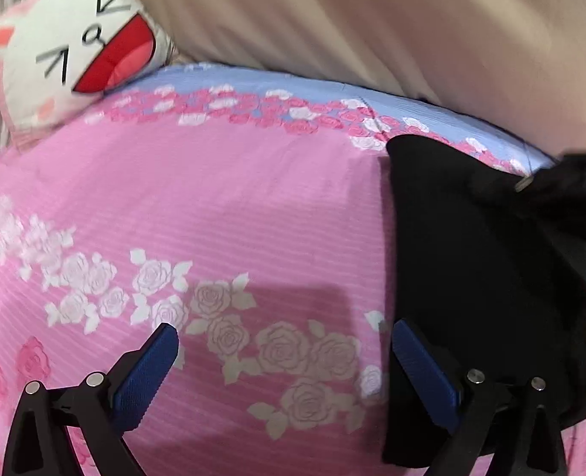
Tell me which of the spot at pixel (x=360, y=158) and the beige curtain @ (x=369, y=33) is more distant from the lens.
Farther: the beige curtain @ (x=369, y=33)

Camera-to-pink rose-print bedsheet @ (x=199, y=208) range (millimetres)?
About 174 mm from the camera.

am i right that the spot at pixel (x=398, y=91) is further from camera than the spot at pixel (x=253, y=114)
Yes

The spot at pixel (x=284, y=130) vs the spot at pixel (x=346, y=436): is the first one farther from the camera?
Yes

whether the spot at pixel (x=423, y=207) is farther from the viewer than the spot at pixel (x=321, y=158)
No

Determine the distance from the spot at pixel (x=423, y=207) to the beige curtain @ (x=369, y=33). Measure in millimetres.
299 mm or so.

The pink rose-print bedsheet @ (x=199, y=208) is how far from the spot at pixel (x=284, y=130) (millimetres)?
Roughly 134 mm.

